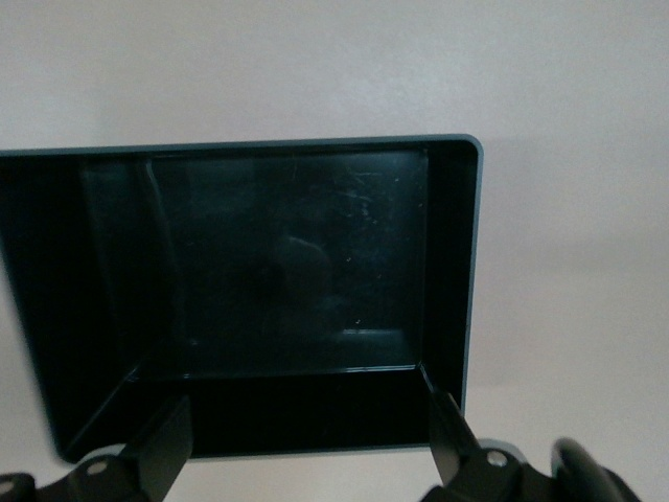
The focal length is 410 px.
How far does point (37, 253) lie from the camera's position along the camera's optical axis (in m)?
0.29

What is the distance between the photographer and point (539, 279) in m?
0.39

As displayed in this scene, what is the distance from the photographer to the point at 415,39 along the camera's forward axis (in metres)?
0.32

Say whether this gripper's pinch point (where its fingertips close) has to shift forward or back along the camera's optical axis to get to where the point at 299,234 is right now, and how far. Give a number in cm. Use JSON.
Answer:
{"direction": "forward", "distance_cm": 20.2}

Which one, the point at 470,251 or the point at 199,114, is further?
the point at 199,114

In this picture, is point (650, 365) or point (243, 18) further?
point (650, 365)

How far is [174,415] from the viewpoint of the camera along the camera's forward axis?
13.3 cm

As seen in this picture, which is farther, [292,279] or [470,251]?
[292,279]

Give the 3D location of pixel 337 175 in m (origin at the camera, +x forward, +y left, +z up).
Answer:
(0.351, 0.000, 0.067)

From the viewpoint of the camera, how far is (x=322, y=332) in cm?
39.3

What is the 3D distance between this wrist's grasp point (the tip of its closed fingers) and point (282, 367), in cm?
24.7

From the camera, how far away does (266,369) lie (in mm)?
401

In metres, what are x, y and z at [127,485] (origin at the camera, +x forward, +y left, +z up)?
(0.095, 0.050, -0.055)

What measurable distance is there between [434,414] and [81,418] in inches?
12.44

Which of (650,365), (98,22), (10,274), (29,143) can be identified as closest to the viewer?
(10,274)

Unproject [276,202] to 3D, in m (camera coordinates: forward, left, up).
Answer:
(0.357, 0.053, 0.044)

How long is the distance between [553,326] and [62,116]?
1.594 feet

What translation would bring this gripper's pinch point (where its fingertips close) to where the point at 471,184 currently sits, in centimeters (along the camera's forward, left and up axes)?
(10.6, -10.1, 10.5)

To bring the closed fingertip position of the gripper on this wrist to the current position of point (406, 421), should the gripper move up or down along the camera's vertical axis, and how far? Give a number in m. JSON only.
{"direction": "down", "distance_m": 0.083}

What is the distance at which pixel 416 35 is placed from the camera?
321 millimetres

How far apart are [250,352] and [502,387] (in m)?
0.26

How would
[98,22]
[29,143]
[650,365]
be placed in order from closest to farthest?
[98,22], [29,143], [650,365]

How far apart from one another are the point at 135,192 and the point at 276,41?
0.18 meters

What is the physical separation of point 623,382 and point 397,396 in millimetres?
251

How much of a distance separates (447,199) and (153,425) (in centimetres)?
25.5

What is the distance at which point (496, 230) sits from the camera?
370mm

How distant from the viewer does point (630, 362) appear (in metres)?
0.41
